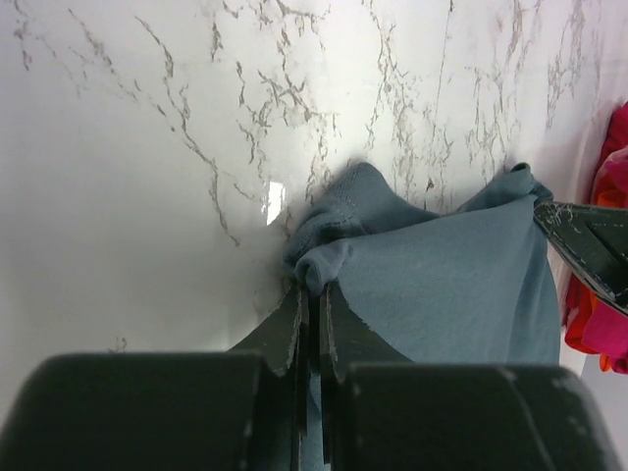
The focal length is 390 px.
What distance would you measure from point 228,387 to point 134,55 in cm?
9.6

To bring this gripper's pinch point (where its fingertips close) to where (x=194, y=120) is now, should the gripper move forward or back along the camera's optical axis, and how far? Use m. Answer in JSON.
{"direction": "back", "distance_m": 0.038}

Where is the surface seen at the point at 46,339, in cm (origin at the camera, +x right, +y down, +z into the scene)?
(-7.1, 2.7, 9.9)

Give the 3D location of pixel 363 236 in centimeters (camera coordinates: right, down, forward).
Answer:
(1.8, 0.0, 15.7)

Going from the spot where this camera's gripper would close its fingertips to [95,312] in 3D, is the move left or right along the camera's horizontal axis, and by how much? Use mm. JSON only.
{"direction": "left", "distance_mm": 61}

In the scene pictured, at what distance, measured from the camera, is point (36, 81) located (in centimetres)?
8.6

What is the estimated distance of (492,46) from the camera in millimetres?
209

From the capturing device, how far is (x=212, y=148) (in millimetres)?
117

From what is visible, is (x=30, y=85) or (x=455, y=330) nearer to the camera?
(x=30, y=85)

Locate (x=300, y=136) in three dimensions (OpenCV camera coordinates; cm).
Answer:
(-0.7, -3.6, 13.8)

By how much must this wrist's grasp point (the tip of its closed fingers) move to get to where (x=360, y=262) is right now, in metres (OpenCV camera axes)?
(0.018, -0.008, 0.003)

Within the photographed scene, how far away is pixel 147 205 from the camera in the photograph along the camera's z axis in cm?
10.9

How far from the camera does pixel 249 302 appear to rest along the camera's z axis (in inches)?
5.54

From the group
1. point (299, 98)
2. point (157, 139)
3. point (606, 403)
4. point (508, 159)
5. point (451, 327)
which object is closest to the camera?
point (157, 139)

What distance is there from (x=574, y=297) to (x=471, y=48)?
0.356 metres

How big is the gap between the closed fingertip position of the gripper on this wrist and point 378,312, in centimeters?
3.6

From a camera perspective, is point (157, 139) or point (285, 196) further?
point (285, 196)

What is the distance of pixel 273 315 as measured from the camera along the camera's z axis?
0.101 meters

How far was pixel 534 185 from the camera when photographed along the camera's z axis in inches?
10.53

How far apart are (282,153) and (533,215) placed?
0.214 metres

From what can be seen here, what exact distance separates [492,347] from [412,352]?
0.327 feet

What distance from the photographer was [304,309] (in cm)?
10.8

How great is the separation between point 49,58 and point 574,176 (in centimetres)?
40.3

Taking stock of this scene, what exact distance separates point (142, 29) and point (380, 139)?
100mm

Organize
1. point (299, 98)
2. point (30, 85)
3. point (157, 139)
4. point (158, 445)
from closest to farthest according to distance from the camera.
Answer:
point (158, 445) < point (30, 85) < point (157, 139) < point (299, 98)

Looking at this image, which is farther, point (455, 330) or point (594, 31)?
point (594, 31)

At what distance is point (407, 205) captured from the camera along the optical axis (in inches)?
7.11
